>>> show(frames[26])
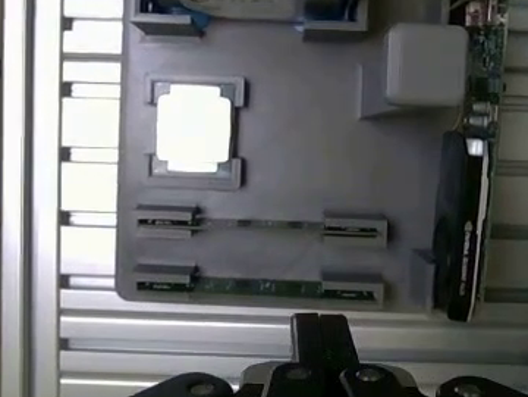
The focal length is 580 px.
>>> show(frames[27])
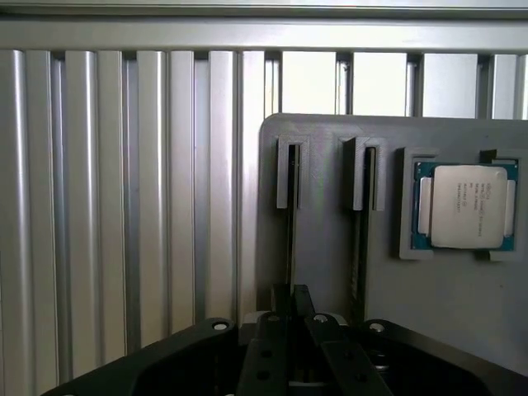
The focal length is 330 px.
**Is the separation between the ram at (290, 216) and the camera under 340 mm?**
Yep

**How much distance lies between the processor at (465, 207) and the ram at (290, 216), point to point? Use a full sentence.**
From the processor at (465, 207) to the ram at (290, 216) it is 87 mm.

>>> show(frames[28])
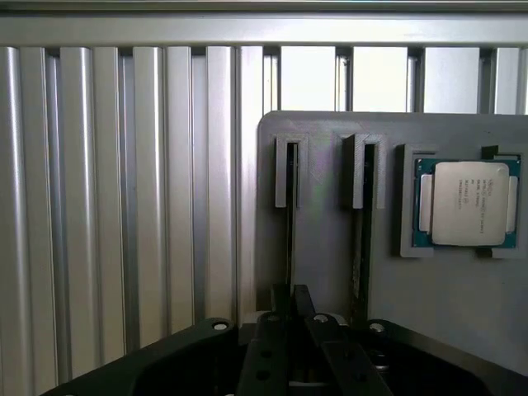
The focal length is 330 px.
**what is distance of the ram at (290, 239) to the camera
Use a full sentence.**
In this image, the depth of the ram at (290, 239) is roughly 171 mm.

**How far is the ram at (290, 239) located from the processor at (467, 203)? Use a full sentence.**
The Euclidean distance from the ram at (290, 239) to the processor at (467, 203) measures 89 mm.

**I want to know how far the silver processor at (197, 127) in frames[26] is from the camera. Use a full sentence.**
The silver processor at (197, 127) in frames[26] lies at roughly 329 mm from the camera.

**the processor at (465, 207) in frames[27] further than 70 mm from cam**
Yep

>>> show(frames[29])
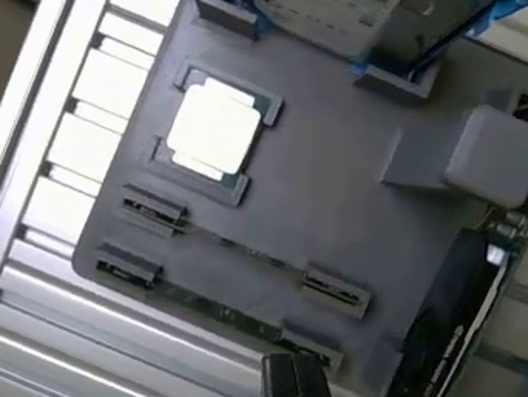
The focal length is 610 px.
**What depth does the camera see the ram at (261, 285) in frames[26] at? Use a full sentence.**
The depth of the ram at (261, 285) in frames[26] is 351 mm.

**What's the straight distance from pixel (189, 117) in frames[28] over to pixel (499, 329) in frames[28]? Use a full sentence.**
Pixel (189, 117) in frames[28] and pixel (499, 329) in frames[28] are 207 mm apart.

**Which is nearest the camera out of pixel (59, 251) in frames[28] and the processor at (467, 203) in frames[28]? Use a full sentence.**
Looking at pixel (59, 251) in frames[28] and the processor at (467, 203) in frames[28], what sits nearer the lens is the processor at (467, 203) in frames[28].

